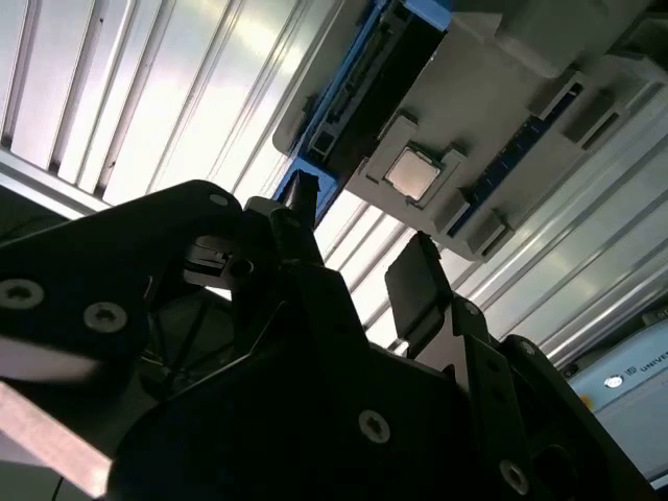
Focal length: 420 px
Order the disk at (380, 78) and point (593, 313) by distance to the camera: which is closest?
the disk at (380, 78)

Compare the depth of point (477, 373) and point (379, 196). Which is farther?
point (379, 196)

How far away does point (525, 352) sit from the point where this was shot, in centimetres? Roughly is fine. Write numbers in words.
eleven centimetres

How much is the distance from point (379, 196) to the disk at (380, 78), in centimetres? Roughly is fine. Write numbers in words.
nineteen centimetres

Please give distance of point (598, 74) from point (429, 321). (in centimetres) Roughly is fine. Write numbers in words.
twenty-six centimetres

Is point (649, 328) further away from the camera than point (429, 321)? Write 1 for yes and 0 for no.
1

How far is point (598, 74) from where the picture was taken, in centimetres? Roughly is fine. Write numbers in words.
twenty-eight centimetres

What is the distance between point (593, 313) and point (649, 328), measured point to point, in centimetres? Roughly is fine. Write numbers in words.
five centimetres

